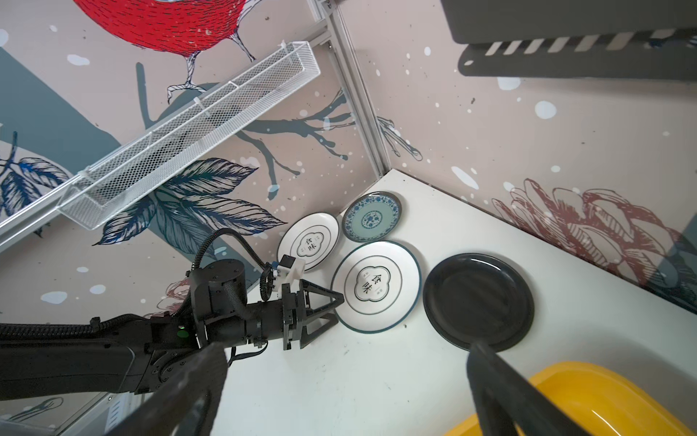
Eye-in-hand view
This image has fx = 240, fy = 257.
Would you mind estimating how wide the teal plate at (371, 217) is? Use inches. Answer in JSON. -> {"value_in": 5.9}
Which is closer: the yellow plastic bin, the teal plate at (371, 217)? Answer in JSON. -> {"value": "yellow plastic bin"}
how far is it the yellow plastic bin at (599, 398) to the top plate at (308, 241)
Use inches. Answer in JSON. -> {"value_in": 21.2}
